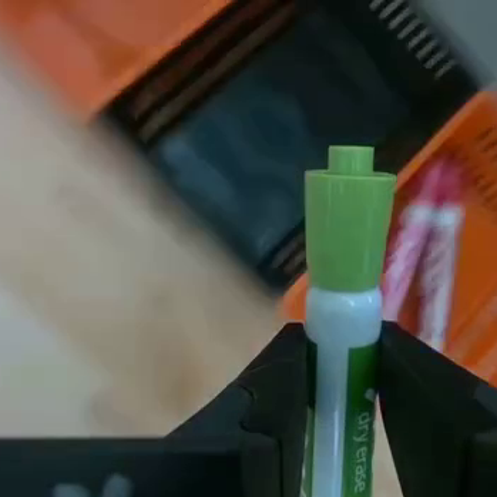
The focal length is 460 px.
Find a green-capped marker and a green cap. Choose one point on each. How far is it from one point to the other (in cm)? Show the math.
Green-capped marker: pixel (346, 271), depth ≈ 9.0 cm
Green cap: pixel (348, 214), depth ≈ 8.7 cm
Difference in the image plane ≈ 1.1 cm
Depth difference = 9.0 − 8.7 = 0.3 cm
Straight-line distance = √(difference in the image plane² + depth difference²) = √(1.1² + 0.3²) = 1.1 cm
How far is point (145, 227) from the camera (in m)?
0.242
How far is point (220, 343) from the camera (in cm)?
24.8
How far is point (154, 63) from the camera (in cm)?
19.2
